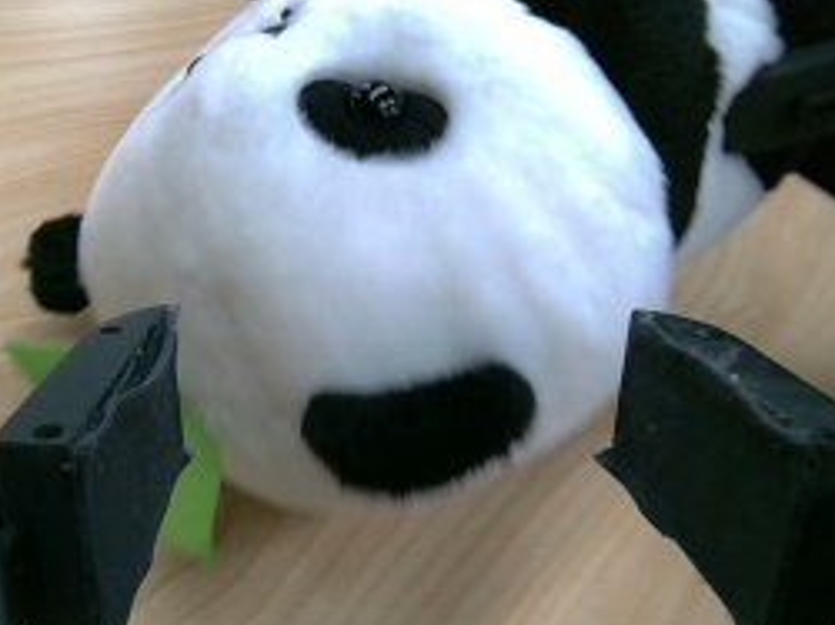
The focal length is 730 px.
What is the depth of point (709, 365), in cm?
8.2
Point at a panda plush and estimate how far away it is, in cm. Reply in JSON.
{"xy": [422, 175], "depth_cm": 13.6}
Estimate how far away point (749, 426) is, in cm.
7.4
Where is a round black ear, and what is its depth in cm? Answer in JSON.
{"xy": [48, 262], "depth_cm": 19.9}
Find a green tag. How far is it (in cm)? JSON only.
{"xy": [188, 529], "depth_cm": 16.7}
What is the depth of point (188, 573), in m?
0.173
